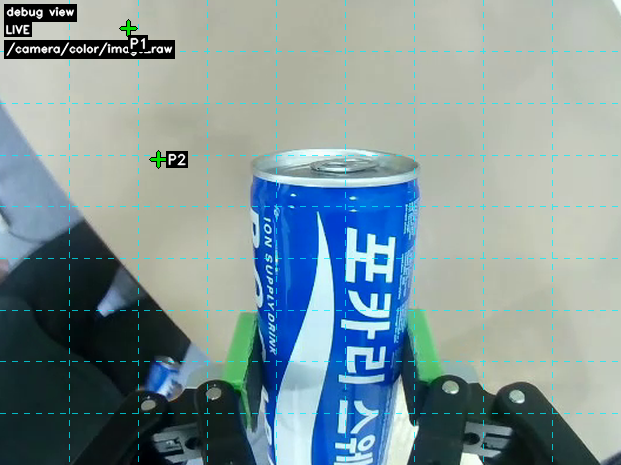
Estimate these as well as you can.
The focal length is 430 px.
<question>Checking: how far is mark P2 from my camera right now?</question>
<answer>41.3 cm</answer>
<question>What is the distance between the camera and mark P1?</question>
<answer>36.3 cm</answer>
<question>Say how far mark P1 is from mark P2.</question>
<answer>13.8 cm</answer>
